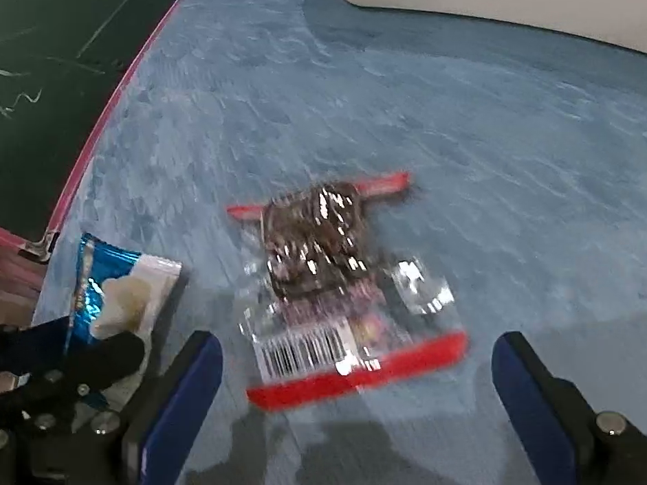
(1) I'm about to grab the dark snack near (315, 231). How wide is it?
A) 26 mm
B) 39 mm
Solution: B
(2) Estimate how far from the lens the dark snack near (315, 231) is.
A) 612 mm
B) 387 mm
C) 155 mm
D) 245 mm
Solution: C
